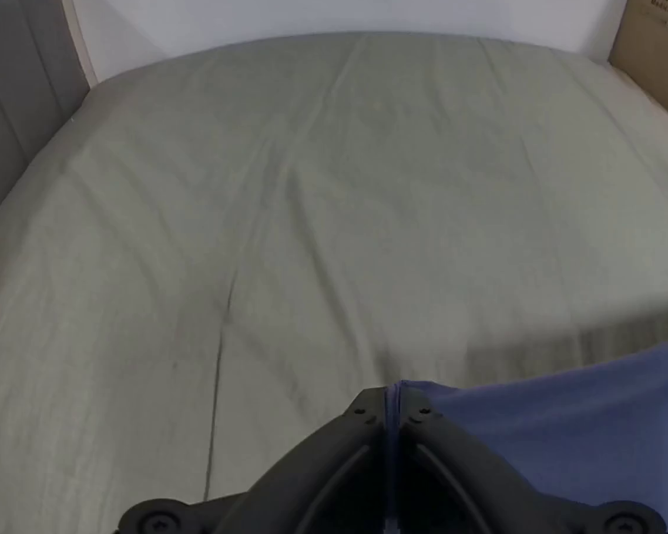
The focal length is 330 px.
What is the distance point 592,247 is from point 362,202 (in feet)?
0.750

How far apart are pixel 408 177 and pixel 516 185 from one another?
0.386ft

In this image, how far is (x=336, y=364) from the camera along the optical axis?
0.220 metres

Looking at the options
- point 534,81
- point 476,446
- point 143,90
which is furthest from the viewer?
point 143,90

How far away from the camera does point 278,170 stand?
0.343 metres

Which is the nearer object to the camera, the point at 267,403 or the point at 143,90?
the point at 267,403

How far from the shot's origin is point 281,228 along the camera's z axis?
0.968ft

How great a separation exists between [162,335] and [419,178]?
27.5 centimetres

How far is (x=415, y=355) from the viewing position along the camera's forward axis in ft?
0.712

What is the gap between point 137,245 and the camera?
0.300 m

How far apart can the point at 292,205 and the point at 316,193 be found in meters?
0.027

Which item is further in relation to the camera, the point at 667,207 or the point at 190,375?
the point at 667,207

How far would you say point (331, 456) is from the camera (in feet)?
0.235

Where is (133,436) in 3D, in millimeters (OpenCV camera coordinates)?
(-149, 122, 198)

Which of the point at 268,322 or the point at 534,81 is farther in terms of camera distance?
the point at 534,81

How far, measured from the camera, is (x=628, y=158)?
33.1 centimetres

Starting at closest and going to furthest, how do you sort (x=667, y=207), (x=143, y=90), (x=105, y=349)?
(x=105, y=349) < (x=667, y=207) < (x=143, y=90)

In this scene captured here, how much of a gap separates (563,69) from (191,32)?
2.917ft

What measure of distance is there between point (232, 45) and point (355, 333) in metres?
0.754

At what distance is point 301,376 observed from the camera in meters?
0.217

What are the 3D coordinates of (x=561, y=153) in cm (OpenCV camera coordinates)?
(28.4, -14.4, 33.8)

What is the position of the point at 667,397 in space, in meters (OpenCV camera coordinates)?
(0.229, 0.101, 0.142)

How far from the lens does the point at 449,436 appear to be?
0.073 m
